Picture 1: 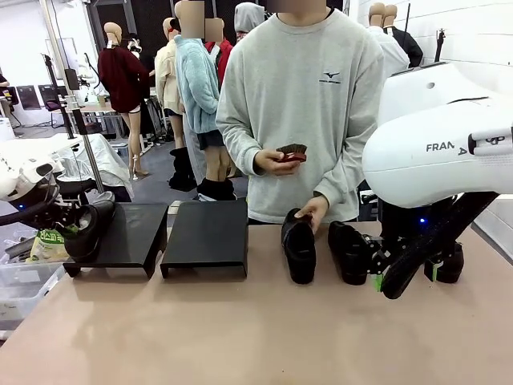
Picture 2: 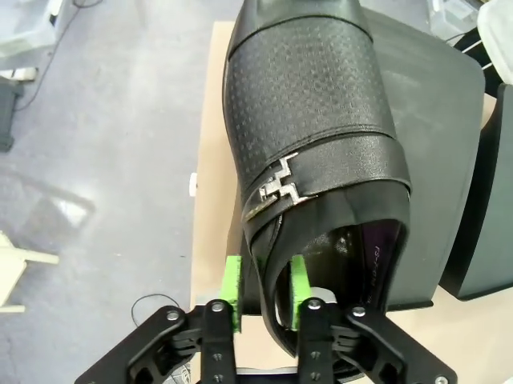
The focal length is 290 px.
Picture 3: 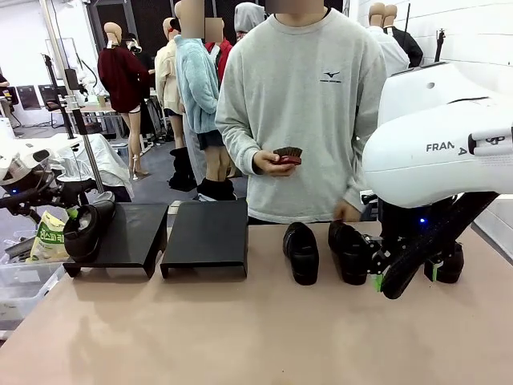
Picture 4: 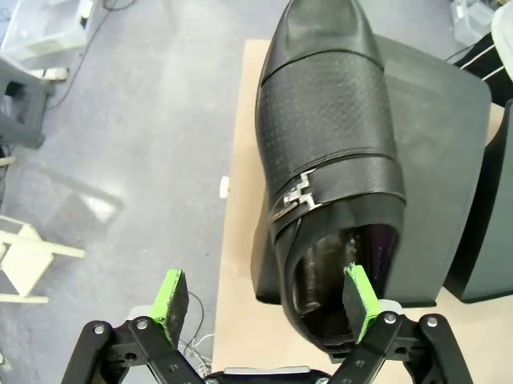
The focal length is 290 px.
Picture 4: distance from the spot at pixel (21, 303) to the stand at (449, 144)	72.0 inches
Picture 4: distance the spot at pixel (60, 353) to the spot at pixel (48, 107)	51.0 inches
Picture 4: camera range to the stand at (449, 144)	9.0 inches
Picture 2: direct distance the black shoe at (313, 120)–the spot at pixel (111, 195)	44.5 inches
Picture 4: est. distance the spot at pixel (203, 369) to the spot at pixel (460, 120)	53.8 inches
